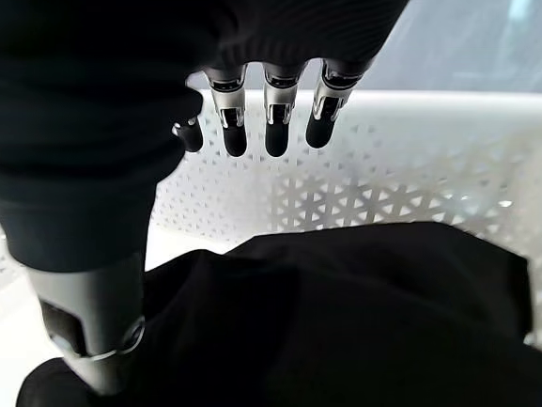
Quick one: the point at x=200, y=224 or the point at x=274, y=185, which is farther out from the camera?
The point at x=200, y=224

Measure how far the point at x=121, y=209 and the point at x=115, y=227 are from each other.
Around 0.5 centimeters

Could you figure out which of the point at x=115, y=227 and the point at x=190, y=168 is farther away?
The point at x=190, y=168

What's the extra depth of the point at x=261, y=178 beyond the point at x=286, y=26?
Around 21.0 centimeters

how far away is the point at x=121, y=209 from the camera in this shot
Around 5.8 centimeters

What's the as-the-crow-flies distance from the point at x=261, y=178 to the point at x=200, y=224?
Around 10.2 centimeters

